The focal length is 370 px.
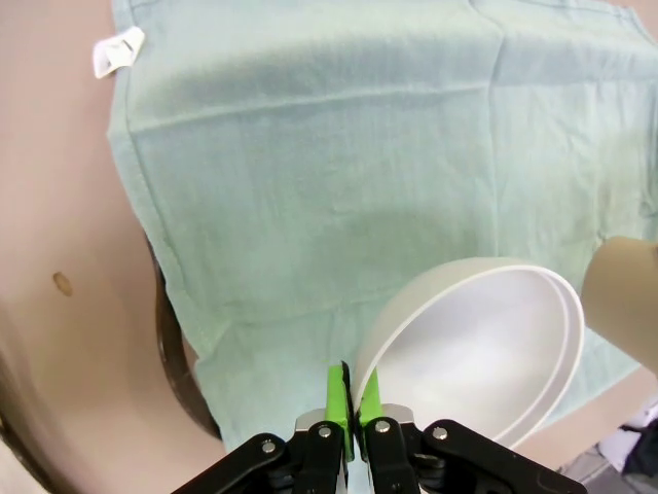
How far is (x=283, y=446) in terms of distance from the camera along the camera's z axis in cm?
9.2

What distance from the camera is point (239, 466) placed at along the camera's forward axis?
0.084m

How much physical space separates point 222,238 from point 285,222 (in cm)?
3.2

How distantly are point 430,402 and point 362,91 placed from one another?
6.06 inches

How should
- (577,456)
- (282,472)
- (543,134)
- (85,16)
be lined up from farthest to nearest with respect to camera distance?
(577,456), (543,134), (85,16), (282,472)

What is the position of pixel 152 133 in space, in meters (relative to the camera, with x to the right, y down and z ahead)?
(-0.077, -0.052, 0.145)

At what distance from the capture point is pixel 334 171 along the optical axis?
0.183 meters

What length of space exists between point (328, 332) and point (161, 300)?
0.305ft

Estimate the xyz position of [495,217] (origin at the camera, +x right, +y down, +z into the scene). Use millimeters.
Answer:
(99, -21, 207)

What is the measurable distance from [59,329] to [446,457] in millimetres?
221

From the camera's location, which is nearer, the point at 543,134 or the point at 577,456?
the point at 543,134

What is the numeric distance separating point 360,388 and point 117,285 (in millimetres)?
147

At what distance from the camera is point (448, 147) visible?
0.189 m

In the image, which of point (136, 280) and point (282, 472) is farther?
point (136, 280)

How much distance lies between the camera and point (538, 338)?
0.511 ft

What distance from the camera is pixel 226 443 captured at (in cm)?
19.1

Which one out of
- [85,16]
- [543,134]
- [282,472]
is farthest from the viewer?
[543,134]

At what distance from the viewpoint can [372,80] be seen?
16.5cm

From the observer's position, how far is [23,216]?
0.162 metres

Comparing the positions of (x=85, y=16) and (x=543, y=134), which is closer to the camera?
(x=85, y=16)

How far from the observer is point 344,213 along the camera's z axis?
0.192m

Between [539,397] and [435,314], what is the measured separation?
0.245 feet

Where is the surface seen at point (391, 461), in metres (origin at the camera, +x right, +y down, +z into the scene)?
(0.016, 0.053, 0.084)
